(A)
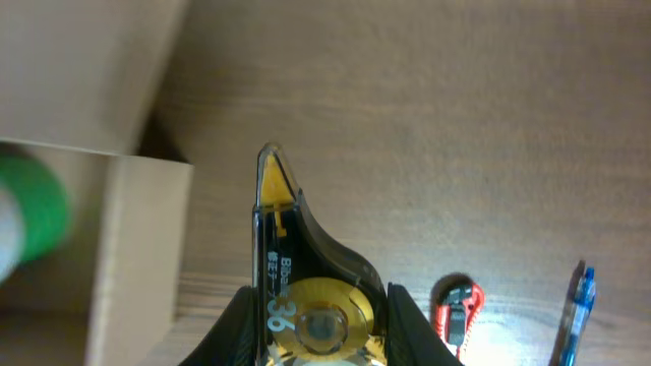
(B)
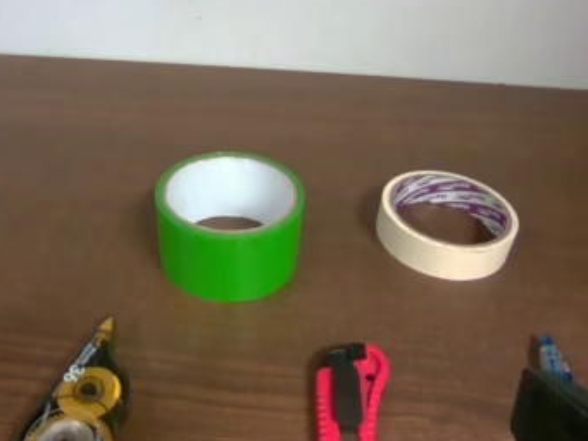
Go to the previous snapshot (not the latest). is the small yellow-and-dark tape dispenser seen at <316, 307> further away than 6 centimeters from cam Yes.
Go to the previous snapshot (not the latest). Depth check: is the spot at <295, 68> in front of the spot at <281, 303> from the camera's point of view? No.
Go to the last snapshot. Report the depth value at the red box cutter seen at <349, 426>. Around 26.6 centimeters.
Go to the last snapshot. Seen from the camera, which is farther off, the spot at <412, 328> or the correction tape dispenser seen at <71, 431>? The spot at <412, 328>.
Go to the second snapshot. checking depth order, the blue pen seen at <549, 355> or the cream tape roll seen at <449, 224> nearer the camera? The blue pen.
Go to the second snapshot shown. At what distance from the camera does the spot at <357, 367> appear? Around 29.2 centimeters.
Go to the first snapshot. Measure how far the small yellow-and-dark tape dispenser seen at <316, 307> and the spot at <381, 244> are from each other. Around 20.3 centimeters.
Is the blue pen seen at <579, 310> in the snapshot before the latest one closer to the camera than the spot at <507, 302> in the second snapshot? Yes.
